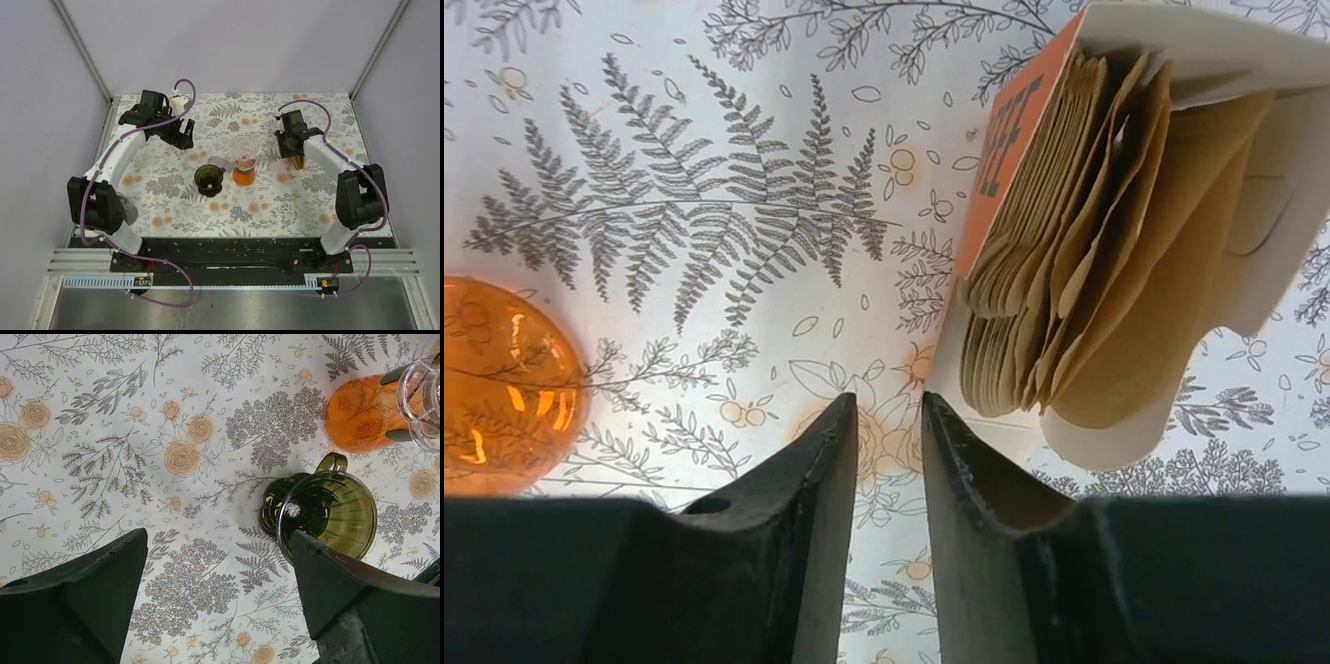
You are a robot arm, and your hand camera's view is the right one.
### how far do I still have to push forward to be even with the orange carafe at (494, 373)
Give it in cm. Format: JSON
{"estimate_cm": 4.8}

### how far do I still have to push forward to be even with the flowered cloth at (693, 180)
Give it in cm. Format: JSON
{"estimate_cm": 9.5}

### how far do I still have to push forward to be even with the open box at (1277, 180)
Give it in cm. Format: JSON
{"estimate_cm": 1.1}

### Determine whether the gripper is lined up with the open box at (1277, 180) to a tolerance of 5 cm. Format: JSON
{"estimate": false}

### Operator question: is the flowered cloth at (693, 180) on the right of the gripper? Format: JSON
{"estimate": false}

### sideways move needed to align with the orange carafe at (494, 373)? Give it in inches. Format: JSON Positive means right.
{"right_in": -6.3}

